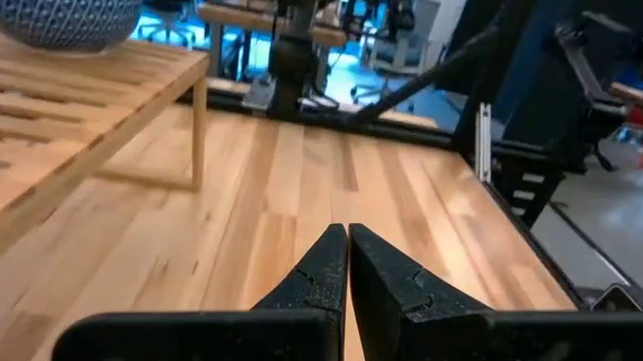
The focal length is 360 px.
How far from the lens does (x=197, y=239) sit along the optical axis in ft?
1.283

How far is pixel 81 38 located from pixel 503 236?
56.5cm

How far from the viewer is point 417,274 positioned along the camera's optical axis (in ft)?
0.239

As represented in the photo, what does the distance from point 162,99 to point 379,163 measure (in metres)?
0.454

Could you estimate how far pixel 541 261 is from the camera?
502 millimetres

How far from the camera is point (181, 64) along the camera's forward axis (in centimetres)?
33.5

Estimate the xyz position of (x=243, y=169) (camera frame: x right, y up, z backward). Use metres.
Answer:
(-0.119, 0.017, -0.543)

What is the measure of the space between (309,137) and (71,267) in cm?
46.6

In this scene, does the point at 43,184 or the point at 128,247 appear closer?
the point at 43,184

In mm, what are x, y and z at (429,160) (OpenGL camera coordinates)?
(219, 41, -734)

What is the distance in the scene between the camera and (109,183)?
17.44 inches

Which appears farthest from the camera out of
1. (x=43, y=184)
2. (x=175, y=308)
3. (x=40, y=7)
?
(x=175, y=308)

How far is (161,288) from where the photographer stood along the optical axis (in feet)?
1.068

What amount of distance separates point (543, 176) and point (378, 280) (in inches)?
35.76

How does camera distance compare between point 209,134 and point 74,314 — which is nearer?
point 74,314

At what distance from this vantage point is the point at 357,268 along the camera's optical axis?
88 mm

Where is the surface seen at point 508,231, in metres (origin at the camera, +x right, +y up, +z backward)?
(0.287, -0.078, -0.553)

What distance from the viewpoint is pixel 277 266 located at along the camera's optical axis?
0.384m

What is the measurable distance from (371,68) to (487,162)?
3242 millimetres

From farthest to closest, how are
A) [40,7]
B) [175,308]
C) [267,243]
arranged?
[267,243] > [175,308] > [40,7]

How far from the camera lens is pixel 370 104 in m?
0.763

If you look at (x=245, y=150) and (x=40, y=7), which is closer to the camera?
(x=40, y=7)

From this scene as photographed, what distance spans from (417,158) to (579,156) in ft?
1.323
